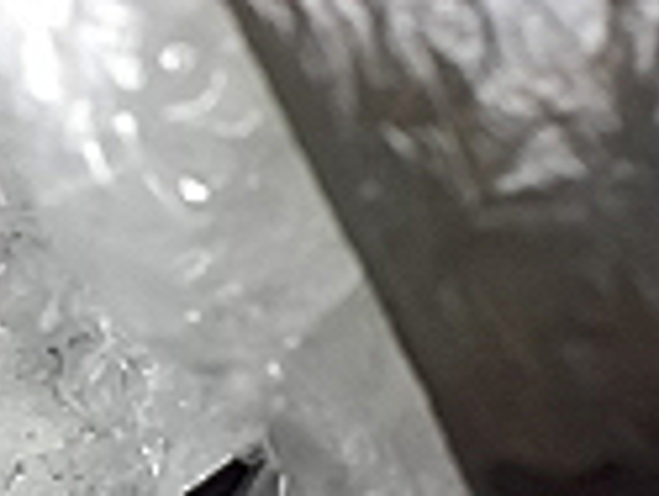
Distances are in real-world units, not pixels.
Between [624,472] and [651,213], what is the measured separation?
4.1cm

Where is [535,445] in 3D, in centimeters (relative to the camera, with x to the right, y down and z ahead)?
(3.8, 3.7, 8.8)

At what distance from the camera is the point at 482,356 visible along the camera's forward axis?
0.087 meters

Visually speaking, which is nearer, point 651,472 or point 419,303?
point 651,472

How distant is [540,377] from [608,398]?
0.50 inches

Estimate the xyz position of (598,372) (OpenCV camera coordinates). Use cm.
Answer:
(4.7, 2.1, 8.1)

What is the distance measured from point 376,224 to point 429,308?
20 mm

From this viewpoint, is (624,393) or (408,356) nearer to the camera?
(624,393)

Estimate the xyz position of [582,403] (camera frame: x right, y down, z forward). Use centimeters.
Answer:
(4.4, 2.7, 8.1)

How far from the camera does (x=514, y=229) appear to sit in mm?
82

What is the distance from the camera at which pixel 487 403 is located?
0.300 feet

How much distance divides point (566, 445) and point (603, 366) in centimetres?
1.5

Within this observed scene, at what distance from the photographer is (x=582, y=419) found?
3.22 inches

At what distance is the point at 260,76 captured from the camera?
0.316 feet

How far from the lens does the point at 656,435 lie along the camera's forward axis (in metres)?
0.078

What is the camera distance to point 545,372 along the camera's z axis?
8.1 centimetres

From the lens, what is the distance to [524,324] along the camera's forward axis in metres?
0.080

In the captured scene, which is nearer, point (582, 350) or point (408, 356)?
point (582, 350)

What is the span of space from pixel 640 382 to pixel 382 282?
50 millimetres

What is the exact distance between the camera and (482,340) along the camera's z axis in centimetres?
8.6
